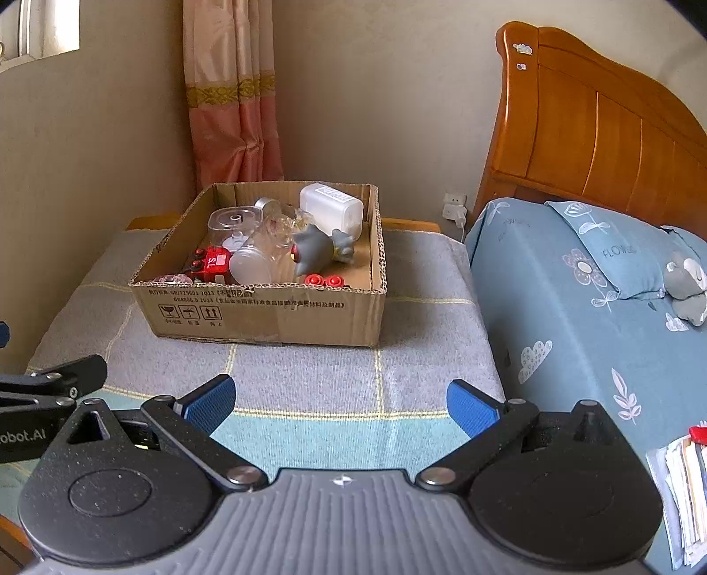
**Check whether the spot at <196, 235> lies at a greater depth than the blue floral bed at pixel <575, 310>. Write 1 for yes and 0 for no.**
0

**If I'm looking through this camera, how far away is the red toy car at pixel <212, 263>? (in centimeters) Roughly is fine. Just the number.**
35

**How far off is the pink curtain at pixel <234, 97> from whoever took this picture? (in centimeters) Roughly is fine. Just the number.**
65

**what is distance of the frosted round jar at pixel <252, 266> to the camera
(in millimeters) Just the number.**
344

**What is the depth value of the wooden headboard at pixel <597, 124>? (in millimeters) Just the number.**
728

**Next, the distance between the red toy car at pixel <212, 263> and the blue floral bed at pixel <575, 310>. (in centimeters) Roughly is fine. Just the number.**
67

